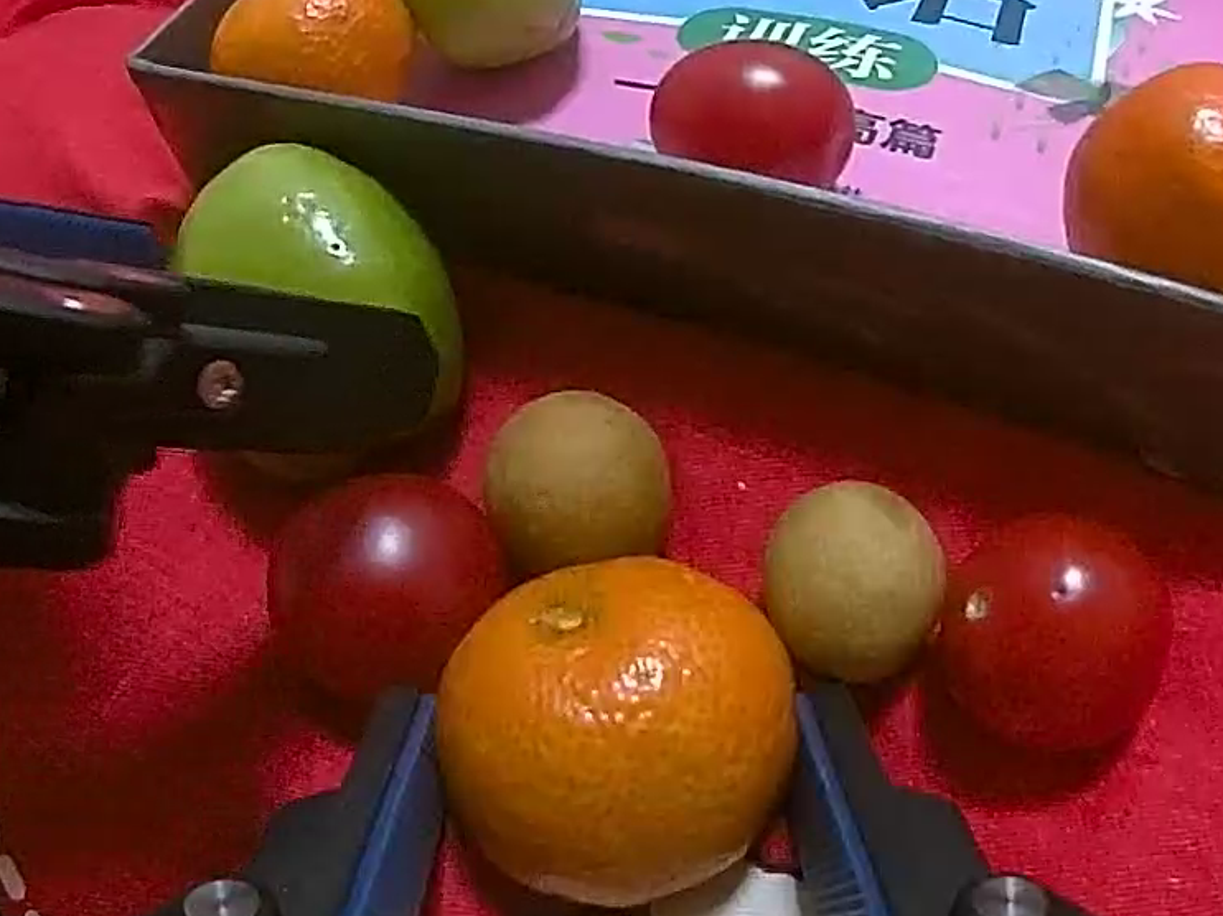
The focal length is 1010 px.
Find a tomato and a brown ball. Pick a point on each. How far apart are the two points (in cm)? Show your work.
Tomato: at (386, 584), depth ≈ 12.1 cm
Brown ball: at (579, 480), depth ≈ 12.5 cm
Offset in the image plane ≈ 2.7 cm
Depth offset = 12.5 − 12.1 = 0.4 cm
Distance = √(offset in the image plane² + depth offset²) = √(2.7² + 0.4²) = 2.7 cm
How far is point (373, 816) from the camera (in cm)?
9.0
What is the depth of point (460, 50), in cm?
17.3
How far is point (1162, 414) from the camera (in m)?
0.119
